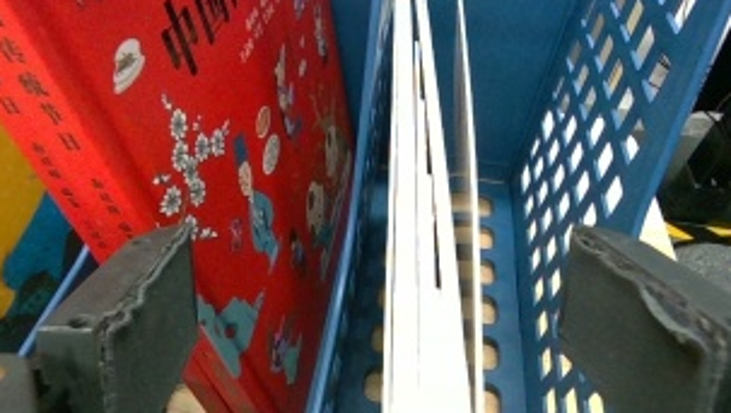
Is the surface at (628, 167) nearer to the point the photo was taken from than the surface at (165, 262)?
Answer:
Nope
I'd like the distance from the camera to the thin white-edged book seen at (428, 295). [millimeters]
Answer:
About 107 millimeters
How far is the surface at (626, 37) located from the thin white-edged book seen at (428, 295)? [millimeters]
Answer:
About 133 millimeters
